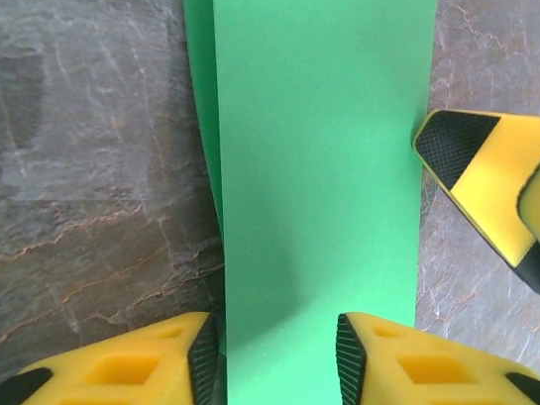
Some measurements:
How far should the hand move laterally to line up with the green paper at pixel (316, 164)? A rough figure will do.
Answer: Right: 1 cm
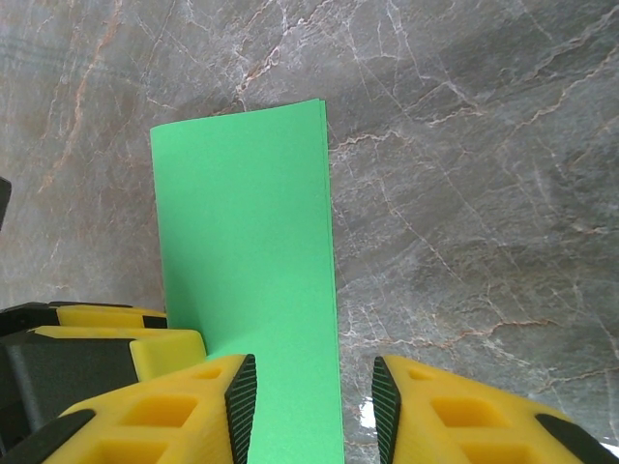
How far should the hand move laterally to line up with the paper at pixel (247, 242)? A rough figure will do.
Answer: Left: 3 cm
